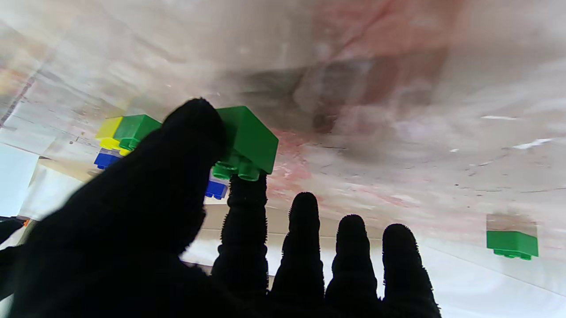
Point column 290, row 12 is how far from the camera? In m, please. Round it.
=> 0.07 m
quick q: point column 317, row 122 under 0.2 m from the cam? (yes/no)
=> Yes
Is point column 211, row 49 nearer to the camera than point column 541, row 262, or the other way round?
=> Point column 211, row 49
